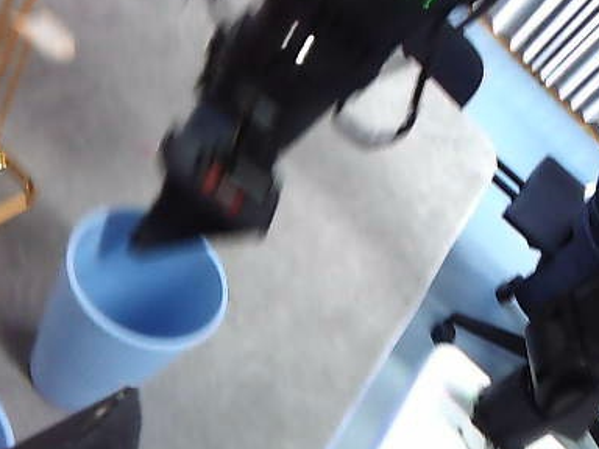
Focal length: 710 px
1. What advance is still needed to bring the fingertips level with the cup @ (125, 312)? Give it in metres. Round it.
0.27 m
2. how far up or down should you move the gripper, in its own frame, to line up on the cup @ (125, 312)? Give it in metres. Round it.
Down 0.10 m
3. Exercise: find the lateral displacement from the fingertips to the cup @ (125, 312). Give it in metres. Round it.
Left 0.15 m
